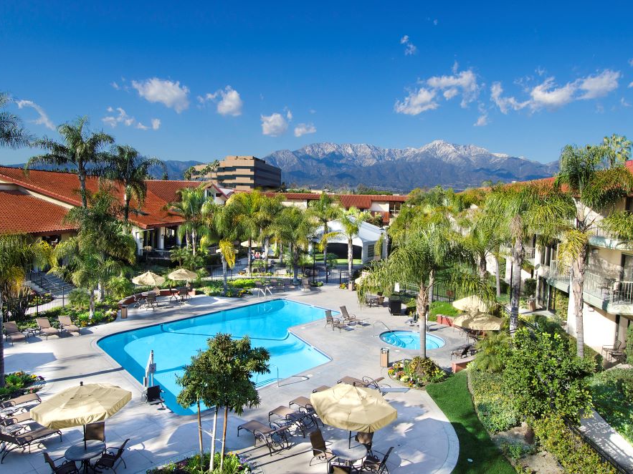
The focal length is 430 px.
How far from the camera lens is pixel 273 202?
33.4 meters

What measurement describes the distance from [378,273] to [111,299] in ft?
56.0

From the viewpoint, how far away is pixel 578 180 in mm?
16097

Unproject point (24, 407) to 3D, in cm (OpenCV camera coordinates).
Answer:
(-880, 514, 1278)

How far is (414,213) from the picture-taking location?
34.3 meters

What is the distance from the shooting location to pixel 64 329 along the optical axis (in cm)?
1965

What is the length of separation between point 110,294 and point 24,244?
13.0 meters

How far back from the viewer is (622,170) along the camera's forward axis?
15.8 metres

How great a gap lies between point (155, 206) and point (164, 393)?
105ft

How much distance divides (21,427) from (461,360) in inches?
590

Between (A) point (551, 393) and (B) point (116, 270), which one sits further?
(B) point (116, 270)

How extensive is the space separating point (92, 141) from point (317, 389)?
23.0 meters

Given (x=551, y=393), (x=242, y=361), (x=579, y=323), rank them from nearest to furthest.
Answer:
(x=242, y=361)
(x=551, y=393)
(x=579, y=323)

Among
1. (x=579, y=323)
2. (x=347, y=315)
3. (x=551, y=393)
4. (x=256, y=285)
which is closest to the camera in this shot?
(x=551, y=393)

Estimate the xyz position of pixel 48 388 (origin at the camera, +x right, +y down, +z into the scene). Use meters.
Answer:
(-8.91, 5.04, 14.14)

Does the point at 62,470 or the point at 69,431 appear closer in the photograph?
the point at 62,470

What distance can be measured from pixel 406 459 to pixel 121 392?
728 cm

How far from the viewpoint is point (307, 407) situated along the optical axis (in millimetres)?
12707

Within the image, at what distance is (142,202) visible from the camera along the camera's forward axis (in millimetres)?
32995

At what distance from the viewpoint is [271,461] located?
10526 mm

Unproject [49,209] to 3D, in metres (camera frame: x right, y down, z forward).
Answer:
(-20.32, -2.09, 32.33)

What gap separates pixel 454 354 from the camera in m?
18.0
